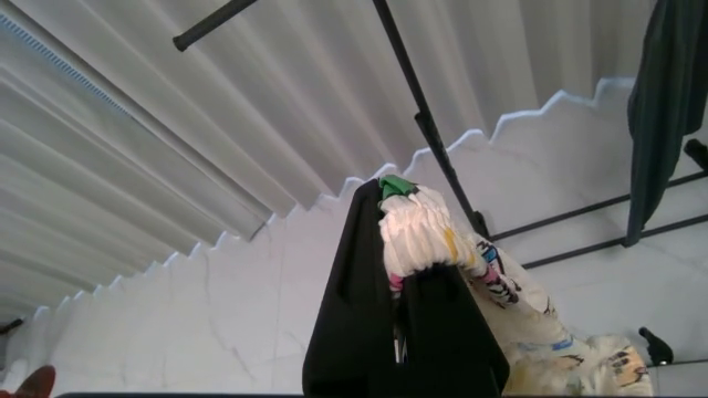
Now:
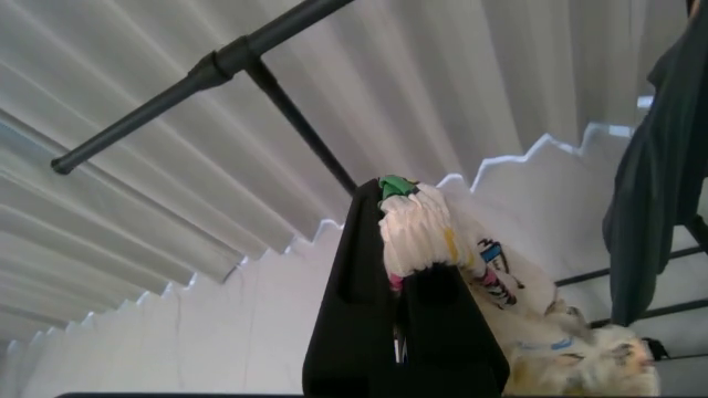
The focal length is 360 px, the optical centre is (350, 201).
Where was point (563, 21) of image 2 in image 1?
out of view
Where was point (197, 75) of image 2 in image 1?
out of view
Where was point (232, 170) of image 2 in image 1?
[271, 120]
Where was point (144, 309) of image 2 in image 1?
[172, 271]
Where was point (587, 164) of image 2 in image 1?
[599, 114]
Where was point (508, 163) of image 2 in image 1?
[524, 117]
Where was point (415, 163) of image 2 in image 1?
[438, 118]
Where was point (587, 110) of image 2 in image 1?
[600, 66]
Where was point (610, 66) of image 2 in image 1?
[621, 19]
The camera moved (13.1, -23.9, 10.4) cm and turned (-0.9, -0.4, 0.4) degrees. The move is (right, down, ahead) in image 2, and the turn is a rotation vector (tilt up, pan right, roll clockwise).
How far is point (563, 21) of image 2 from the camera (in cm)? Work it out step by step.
Match in image 1: out of view, so can't triangulate
Depth by eye: about 97.5 cm
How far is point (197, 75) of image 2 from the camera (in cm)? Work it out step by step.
Match in image 1: out of view, so can't triangulate
Depth by eye: about 42.8 cm
